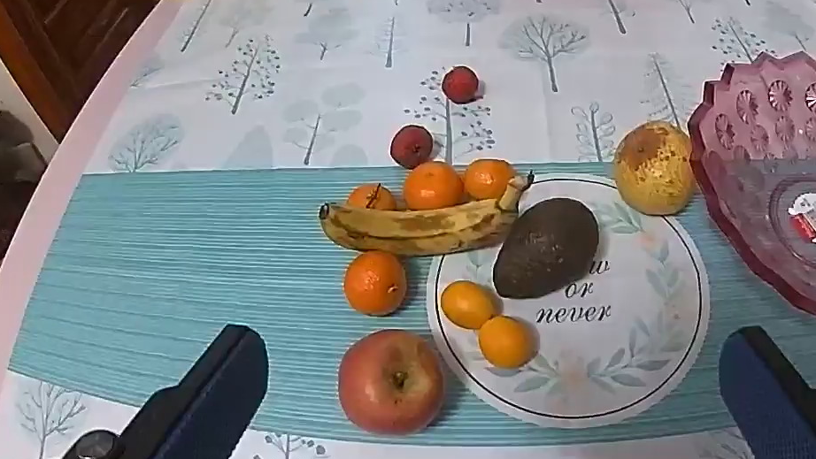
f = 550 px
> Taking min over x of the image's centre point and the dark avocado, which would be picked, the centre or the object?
the centre
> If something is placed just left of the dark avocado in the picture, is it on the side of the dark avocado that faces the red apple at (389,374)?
yes
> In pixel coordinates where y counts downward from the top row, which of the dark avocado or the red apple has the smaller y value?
the dark avocado
